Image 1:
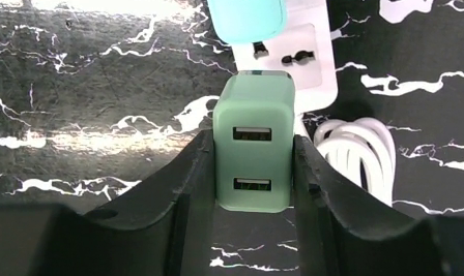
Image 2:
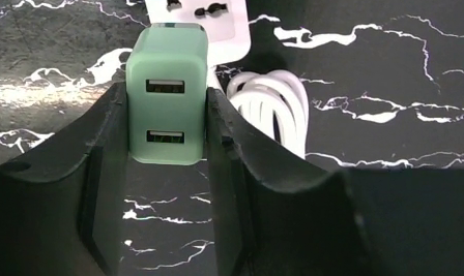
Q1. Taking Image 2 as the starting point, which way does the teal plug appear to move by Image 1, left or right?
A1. right

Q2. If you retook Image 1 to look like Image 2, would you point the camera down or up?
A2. down

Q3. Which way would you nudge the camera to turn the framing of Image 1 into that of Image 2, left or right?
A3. right

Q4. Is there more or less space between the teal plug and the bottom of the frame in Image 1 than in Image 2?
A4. less

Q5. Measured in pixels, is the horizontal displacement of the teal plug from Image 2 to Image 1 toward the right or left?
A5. right

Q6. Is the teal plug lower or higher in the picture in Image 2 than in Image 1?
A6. higher

